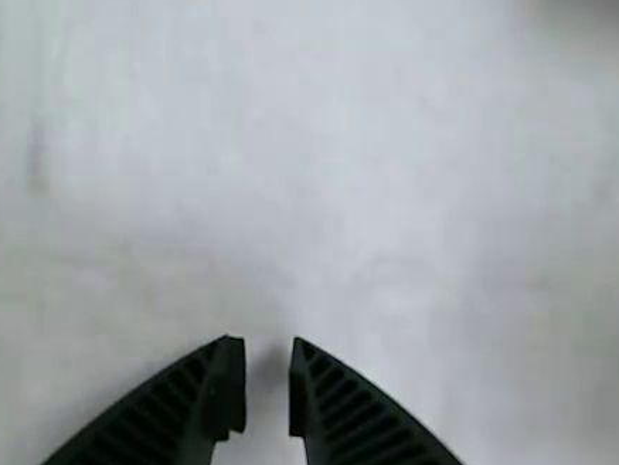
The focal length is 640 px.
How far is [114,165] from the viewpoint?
152 mm

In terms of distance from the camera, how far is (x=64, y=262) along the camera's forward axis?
0.495 feet

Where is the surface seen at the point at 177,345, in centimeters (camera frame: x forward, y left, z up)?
(15.5, 3.2, -2.8)

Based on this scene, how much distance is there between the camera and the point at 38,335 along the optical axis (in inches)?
5.92

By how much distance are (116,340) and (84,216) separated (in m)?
0.031

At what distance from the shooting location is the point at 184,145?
155 millimetres

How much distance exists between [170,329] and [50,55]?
70 millimetres

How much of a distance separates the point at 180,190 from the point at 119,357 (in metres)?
0.044

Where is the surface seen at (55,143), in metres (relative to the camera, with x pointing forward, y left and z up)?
(0.150, 0.060, 0.021)

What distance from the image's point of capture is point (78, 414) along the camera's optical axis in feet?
0.498

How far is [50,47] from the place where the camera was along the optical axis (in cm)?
14.9

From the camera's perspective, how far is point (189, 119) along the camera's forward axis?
155 mm

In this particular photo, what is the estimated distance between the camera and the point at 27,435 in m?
0.150

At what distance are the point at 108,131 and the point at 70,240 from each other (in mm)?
28

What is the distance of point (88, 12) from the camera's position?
149 millimetres

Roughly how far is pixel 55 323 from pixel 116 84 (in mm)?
59

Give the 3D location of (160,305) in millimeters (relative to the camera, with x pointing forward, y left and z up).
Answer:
(155, 37, -18)

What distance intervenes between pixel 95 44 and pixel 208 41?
2.6 cm
